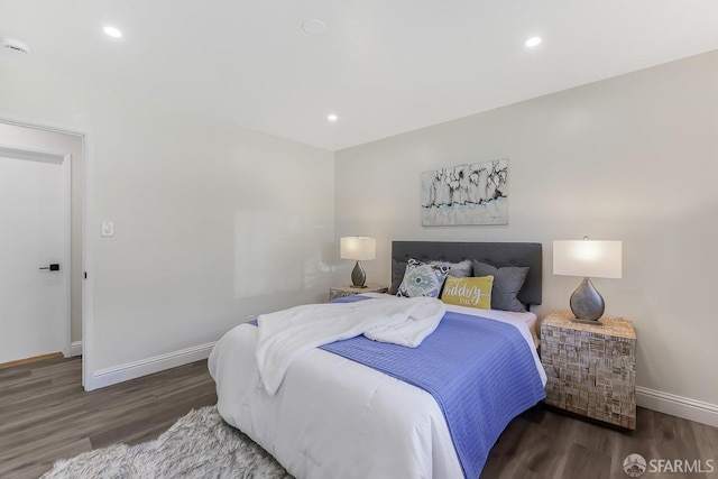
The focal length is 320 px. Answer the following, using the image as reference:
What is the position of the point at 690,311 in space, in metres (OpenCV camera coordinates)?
(2.23, 0.48, 2.14)

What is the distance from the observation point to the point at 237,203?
3.44m

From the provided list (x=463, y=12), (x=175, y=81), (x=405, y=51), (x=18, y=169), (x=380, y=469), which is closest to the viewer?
(x=380, y=469)

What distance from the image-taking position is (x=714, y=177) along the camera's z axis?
6.81 ft

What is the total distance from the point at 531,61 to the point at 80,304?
476 cm

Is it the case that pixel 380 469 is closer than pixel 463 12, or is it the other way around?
pixel 380 469

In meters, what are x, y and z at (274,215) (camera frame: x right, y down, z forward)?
(-1.01, -0.28, 3.79)

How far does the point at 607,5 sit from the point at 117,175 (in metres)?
3.54

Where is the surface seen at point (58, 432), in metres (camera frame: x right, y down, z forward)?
(-1.88, 1.21, 2.00)

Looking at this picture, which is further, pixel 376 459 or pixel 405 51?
pixel 405 51

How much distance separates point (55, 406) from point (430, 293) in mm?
2977

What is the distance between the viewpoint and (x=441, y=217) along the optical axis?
11.0 feet

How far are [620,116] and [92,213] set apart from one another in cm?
416

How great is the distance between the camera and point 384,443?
118cm

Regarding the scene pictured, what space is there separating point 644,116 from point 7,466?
450cm

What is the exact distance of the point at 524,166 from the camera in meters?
2.85

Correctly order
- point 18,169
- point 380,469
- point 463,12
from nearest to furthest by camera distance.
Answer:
point 380,469 < point 463,12 < point 18,169

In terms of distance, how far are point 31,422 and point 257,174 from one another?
105 inches

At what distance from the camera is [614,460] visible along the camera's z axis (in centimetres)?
174

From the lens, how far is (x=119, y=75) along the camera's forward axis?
241cm

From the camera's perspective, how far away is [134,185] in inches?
109

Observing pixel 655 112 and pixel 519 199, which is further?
pixel 519 199

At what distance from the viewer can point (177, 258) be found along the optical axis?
3029 mm
